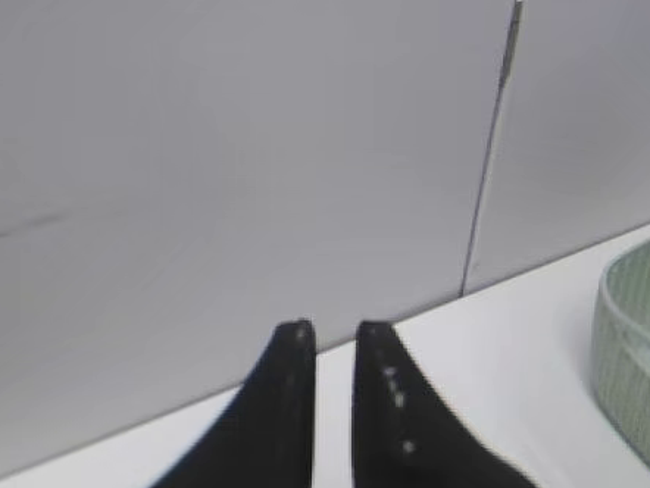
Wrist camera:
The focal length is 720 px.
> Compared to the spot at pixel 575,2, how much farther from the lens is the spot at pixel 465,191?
63 mm
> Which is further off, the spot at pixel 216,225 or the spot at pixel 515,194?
the spot at pixel 515,194
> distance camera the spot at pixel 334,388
445 mm
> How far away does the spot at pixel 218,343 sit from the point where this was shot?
412 mm
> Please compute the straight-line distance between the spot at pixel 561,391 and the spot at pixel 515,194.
121 mm
